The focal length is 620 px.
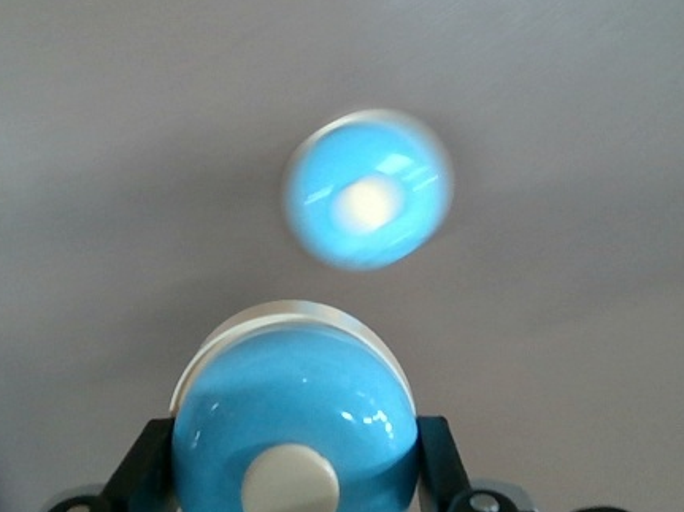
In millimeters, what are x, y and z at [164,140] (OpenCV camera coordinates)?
(-77, -50, 262)

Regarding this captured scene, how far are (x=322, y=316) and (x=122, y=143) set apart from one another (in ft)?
0.518

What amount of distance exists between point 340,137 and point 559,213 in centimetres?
10.3

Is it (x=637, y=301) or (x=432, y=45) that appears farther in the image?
(x=637, y=301)

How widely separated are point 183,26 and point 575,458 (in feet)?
0.867

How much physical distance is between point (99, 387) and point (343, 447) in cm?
20.8

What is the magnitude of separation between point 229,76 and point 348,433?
0.580ft

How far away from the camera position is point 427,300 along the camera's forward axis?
27.7 centimetres

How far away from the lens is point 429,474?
131 mm

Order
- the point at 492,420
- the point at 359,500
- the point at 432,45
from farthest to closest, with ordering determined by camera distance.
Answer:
the point at 492,420, the point at 432,45, the point at 359,500

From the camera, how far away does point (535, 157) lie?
0.258 m

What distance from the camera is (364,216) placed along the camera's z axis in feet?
0.745

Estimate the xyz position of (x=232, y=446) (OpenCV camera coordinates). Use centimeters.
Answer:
(-2.2, 3.8, 12.5)

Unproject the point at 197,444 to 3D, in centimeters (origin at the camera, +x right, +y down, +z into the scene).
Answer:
(-3.0, 3.9, 12.8)

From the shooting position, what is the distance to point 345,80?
0.830 feet

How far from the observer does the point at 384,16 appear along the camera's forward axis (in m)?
0.245

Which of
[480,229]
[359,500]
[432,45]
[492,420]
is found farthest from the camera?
[492,420]

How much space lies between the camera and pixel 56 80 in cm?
25.7

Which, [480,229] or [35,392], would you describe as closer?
[480,229]

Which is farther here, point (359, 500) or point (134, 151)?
point (134, 151)

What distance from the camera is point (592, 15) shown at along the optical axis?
0.241 m

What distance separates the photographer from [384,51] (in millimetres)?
249

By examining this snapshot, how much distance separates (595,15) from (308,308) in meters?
0.179
